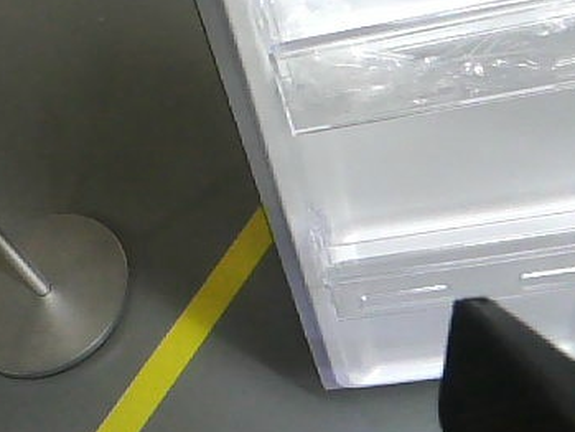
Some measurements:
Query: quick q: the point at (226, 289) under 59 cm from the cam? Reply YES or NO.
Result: NO.
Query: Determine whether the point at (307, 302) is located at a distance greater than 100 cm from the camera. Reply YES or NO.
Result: NO.
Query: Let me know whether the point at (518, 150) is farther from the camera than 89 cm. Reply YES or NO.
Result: NO.
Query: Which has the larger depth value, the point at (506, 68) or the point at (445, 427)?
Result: point at (506, 68)
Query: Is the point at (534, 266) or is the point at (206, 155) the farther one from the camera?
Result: point at (206, 155)
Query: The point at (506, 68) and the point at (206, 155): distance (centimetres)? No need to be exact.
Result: 92
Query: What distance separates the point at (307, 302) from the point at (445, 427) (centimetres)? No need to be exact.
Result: 70
